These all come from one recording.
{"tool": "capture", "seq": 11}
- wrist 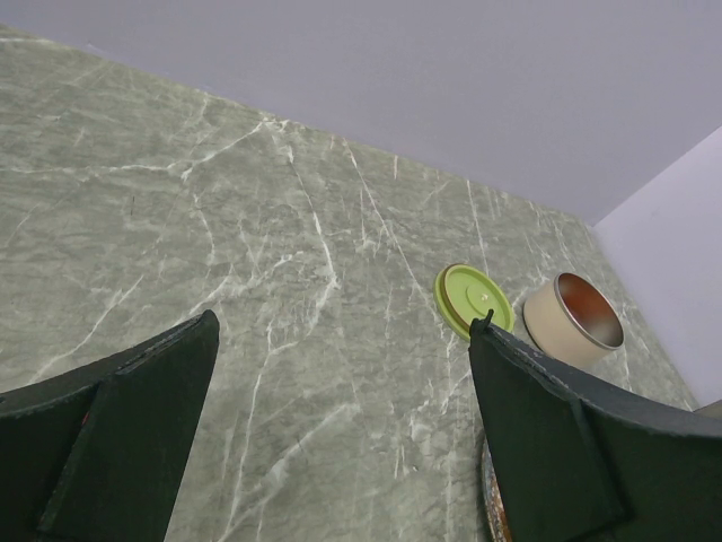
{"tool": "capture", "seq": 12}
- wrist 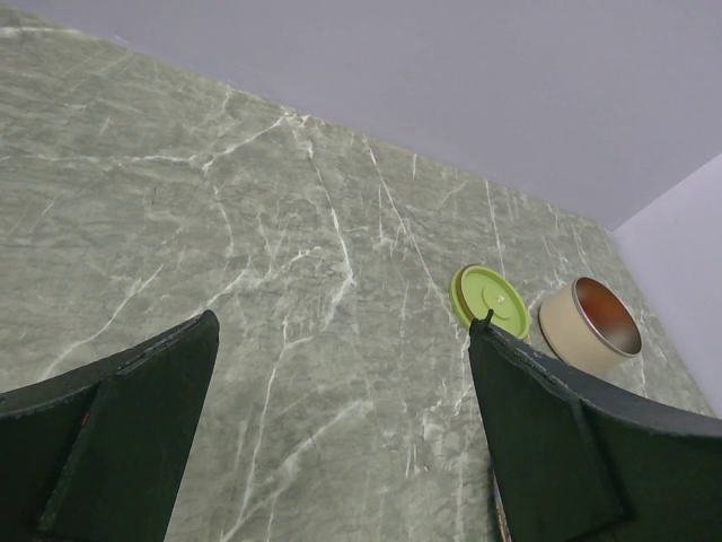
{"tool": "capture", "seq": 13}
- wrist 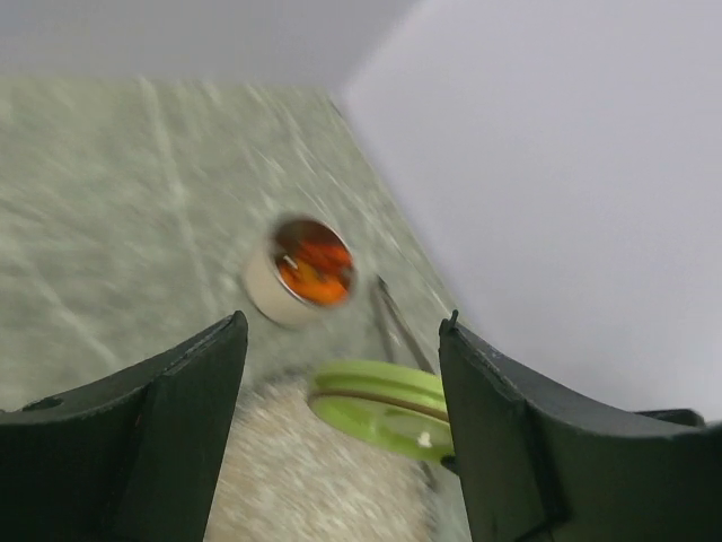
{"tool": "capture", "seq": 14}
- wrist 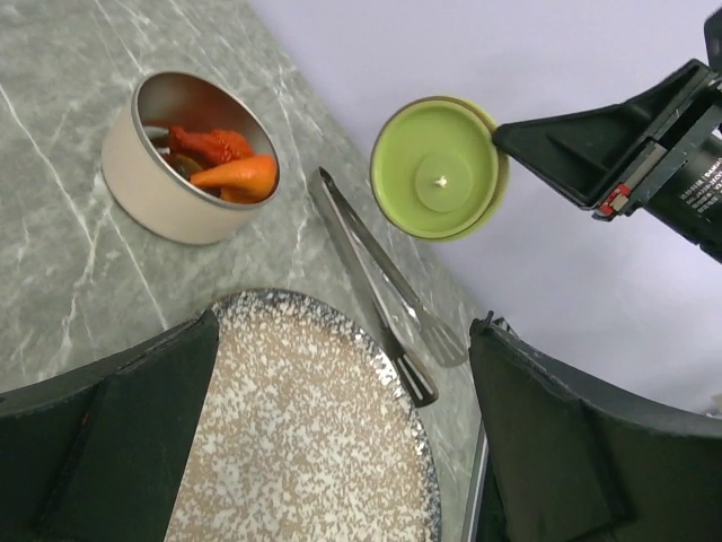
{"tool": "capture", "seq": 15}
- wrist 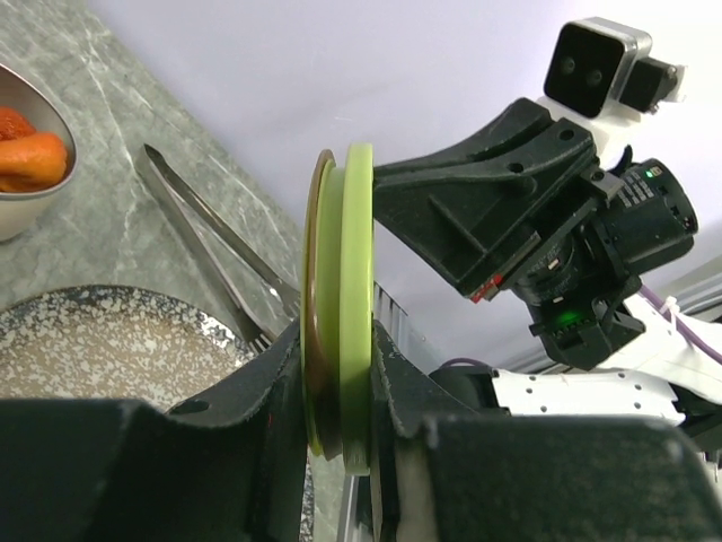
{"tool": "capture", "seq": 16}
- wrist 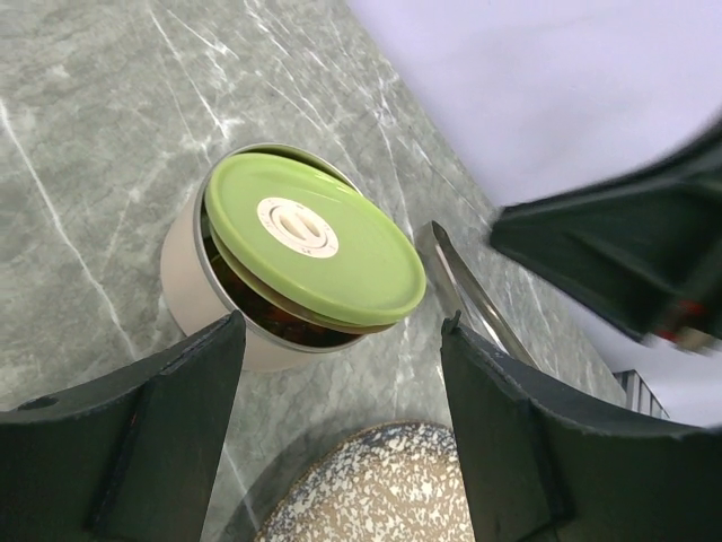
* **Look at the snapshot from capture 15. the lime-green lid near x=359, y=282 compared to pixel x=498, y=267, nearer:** The lime-green lid near x=359, y=282
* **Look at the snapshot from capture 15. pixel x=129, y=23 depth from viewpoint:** 55.9 centimeters
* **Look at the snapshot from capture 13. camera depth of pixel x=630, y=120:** 57.2 centimeters
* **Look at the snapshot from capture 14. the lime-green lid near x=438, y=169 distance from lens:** 33.9 centimeters
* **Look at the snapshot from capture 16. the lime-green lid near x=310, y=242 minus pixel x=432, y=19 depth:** -27.7 centimeters
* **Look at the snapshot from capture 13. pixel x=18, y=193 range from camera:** 37.7 centimeters
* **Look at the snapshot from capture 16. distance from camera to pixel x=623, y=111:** 44.5 centimeters
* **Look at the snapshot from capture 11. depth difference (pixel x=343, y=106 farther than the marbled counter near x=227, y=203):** 15.6 centimeters
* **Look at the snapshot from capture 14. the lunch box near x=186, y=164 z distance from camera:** 29.9 centimeters
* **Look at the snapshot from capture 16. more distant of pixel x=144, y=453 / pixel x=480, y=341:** Pixel x=480, y=341
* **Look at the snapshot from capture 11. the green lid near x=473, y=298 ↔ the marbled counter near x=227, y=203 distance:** 30.3 centimeters
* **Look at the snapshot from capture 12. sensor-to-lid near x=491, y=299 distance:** 53.3 centimeters
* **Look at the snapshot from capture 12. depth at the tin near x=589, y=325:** 51.2 centimeters
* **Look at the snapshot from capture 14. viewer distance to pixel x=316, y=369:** 36.4 centimeters
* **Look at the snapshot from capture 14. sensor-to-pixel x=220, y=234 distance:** 33.1 centimeters
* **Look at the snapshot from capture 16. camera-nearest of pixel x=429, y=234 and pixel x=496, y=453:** Pixel x=496, y=453
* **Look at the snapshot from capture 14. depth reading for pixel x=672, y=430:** 5.6 centimeters
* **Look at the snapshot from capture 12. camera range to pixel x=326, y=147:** 56.3 centimeters
